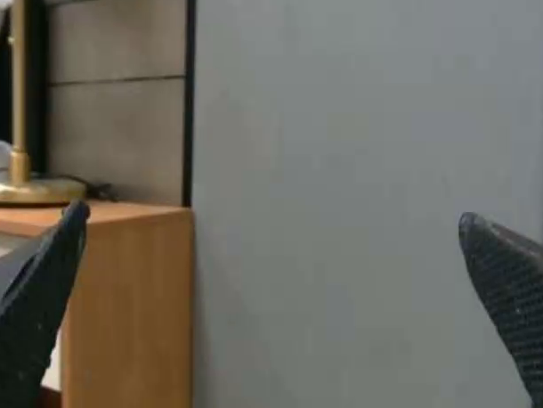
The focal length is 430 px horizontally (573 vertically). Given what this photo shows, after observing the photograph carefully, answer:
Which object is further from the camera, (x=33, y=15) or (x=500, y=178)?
(x=33, y=15)

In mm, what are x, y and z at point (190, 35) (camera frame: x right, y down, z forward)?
(-141, -220, 756)

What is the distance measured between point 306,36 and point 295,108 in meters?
0.081

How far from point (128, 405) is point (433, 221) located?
0.473 metres

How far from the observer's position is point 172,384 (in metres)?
0.713

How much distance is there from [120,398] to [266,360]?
0.241 metres

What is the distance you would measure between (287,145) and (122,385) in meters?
0.365

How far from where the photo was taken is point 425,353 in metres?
0.617

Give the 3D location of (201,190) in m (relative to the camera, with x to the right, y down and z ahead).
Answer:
(-0.123, -0.018, 0.758)

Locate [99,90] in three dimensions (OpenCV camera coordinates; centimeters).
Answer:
(-34.1, -16.8, 84.3)

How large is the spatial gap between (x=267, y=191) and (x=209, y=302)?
18.5 centimetres

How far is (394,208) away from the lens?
629mm

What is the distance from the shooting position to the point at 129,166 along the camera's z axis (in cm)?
81.9

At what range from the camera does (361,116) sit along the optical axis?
0.644m

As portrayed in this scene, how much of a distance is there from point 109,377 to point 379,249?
15.85 inches

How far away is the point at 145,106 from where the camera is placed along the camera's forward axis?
2.624 feet

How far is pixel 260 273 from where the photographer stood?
2.350 feet

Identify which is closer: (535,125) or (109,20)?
(535,125)

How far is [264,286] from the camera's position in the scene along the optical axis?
71.4cm

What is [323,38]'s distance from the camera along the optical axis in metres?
0.663
